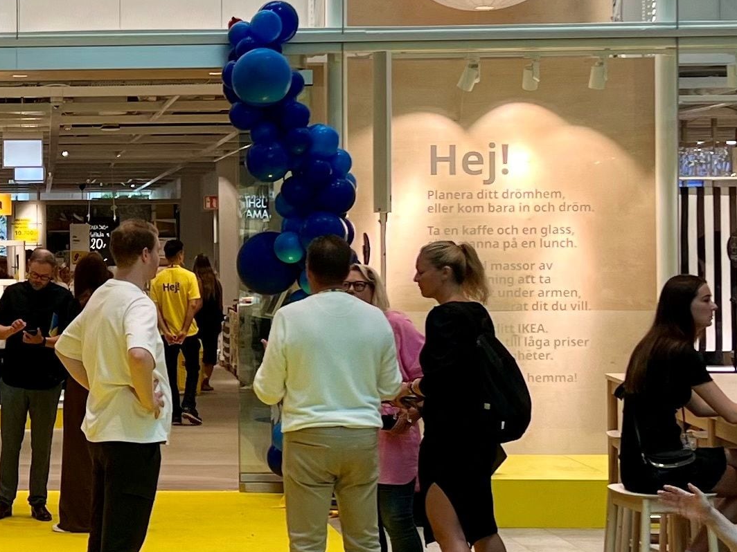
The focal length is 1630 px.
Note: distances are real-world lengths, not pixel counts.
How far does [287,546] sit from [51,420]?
4.85 feet

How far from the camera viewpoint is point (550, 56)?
29.7ft

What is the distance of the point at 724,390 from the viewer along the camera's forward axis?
6.54 meters

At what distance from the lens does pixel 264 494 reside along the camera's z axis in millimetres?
9449

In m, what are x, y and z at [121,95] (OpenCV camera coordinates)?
(-1.68, -1.23, 10.96)

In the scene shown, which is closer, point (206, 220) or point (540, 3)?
point (540, 3)

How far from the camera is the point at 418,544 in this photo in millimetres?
6192

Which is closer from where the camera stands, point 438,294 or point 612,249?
point 438,294

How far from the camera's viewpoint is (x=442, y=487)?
5.74 meters

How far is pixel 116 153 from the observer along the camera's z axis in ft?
44.7

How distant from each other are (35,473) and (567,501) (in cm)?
281

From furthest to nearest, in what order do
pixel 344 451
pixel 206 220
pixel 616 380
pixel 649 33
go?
pixel 206 220, pixel 649 33, pixel 616 380, pixel 344 451

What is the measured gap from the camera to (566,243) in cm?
897

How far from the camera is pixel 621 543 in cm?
611

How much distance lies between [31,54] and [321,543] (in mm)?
4974

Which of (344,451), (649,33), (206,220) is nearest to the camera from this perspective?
(344,451)

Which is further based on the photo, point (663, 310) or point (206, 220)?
point (206, 220)

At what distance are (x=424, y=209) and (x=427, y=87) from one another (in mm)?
699

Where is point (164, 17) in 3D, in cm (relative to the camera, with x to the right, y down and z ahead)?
(-120, -152, 949)

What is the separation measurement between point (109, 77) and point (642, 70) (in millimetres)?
3280

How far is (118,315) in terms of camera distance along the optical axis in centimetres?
554

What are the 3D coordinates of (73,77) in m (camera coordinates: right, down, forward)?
(-1.81, -1.22, 9.89)

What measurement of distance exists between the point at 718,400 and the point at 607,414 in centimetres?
250
